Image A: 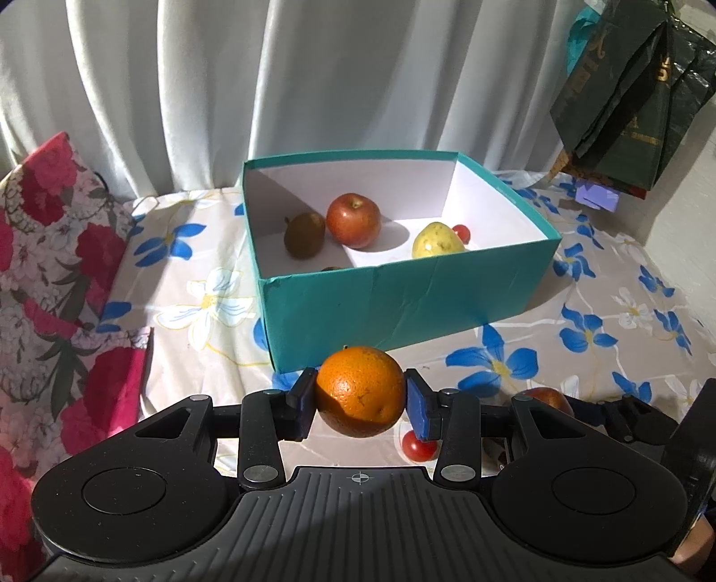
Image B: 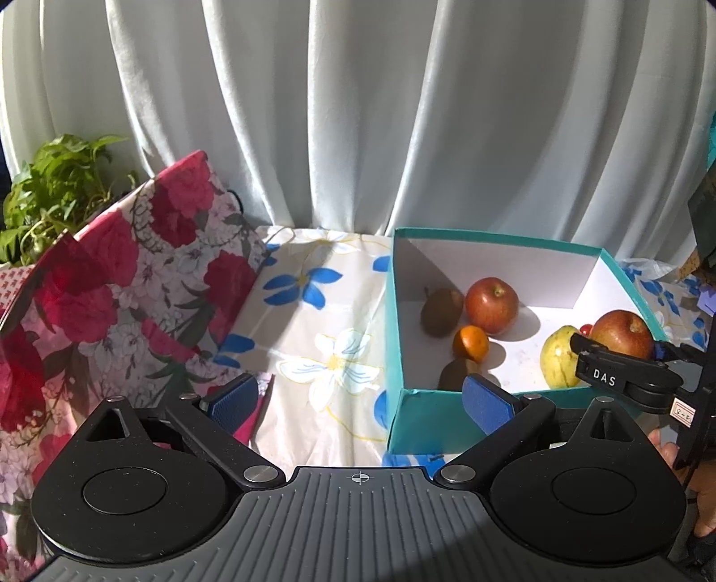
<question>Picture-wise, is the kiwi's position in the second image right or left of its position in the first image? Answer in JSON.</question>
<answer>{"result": "right"}</answer>
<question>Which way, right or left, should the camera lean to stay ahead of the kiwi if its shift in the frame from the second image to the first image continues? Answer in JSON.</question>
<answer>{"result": "left"}</answer>
